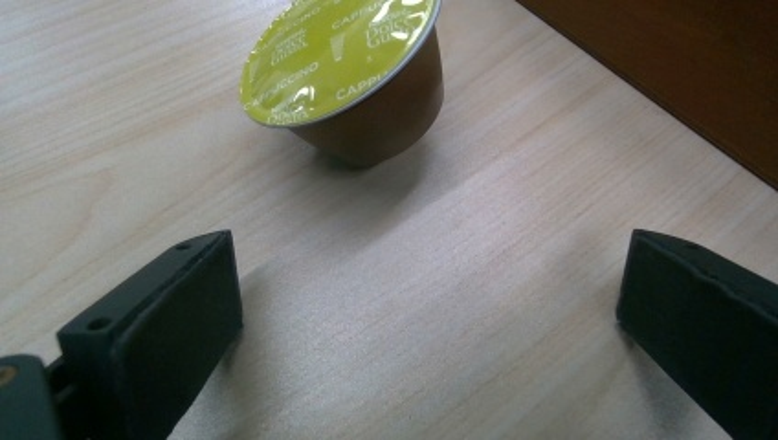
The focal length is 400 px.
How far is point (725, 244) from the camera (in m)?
0.110
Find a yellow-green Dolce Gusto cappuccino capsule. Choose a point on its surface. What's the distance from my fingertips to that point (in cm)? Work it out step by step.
Where the fingertips would meet: pixel (423, 246), depth ≈ 11.4 cm
Yellow-green Dolce Gusto cappuccino capsule: pixel (342, 81), depth ≈ 8.4 cm
Ahead = object depth - fingertip depth = 8.4 - 11.4 = -3.0 cm
Right of the fingertips ≈ -1.9 cm
Down from the fingertips ≈ -3.7 cm
Straight-line distance = √(ahead² + right² + down²) = √((-3.0)² + (-1.9)² + (-3.7)²) = 5.1 cm
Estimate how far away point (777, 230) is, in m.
0.112
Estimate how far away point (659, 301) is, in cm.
7.7
